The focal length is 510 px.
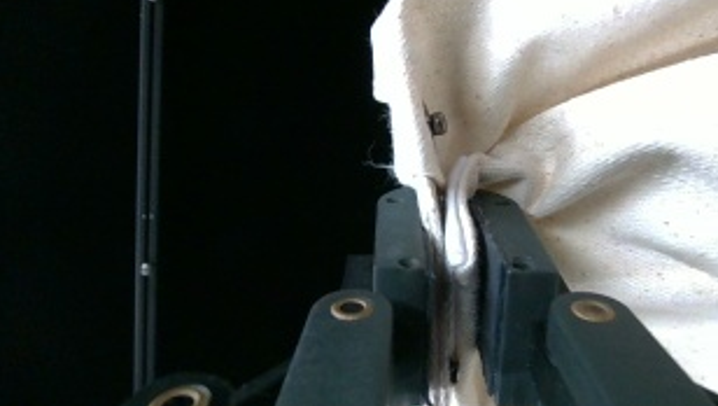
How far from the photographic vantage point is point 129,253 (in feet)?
3.579

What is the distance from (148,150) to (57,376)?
501mm

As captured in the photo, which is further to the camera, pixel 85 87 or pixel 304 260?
pixel 304 260

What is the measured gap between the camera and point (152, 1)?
103.0 cm

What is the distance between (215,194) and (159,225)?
12.9 cm

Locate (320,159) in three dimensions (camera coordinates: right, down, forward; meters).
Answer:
(-0.088, -0.102, 1.209)

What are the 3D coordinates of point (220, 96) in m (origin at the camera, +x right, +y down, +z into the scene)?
(-0.295, -0.228, 1.113)

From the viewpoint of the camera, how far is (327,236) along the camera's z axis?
123.5 cm

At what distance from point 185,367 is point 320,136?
59.8 cm

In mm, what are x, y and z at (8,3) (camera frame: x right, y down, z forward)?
(-639, -365, 972)

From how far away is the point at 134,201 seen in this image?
1.080 m

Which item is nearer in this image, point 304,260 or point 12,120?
point 12,120

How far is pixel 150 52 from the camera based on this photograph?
104.6 centimetres

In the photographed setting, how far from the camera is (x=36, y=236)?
3.418ft

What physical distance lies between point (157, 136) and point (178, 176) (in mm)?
91

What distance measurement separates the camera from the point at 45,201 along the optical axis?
103.7cm

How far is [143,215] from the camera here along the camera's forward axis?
3.537 feet

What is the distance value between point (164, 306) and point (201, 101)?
0.446 m

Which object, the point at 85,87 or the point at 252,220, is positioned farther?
the point at 252,220

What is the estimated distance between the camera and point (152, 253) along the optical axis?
1.094m
